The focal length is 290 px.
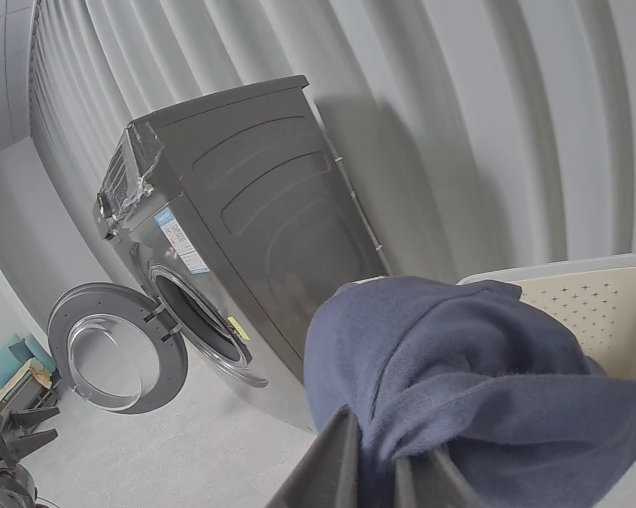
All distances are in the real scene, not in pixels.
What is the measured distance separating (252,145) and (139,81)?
105.4 centimetres

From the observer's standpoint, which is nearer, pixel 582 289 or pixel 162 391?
pixel 582 289

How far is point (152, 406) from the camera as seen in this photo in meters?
0.827

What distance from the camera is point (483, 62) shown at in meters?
0.473

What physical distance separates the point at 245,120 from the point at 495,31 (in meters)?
0.510

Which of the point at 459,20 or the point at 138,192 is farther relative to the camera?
the point at 459,20

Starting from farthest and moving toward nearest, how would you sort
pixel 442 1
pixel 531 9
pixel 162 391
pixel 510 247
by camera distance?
pixel 162 391, pixel 510 247, pixel 442 1, pixel 531 9

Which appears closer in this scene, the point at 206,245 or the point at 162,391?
the point at 206,245

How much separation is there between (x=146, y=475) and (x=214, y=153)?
1.248 meters

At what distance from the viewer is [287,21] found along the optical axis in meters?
0.622

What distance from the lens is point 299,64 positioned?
68.1cm

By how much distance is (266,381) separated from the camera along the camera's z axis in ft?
2.114

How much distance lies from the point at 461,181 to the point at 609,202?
0.365m

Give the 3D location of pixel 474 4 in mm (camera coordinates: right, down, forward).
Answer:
(286, -501, 402)

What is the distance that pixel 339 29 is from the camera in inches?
24.98

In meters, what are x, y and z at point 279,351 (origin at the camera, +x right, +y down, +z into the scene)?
(-0.069, 0.166, 0.484)

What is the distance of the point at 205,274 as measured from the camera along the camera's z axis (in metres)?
0.439

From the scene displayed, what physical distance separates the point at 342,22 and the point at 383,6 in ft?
0.489

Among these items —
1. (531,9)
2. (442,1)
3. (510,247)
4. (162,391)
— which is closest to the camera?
(531,9)

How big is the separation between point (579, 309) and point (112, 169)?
2.906 ft

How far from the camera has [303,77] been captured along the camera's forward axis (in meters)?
0.586

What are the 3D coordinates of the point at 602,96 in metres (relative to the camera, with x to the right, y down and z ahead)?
(0.533, -0.314, 0.344)

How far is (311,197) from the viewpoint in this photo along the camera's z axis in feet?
1.896
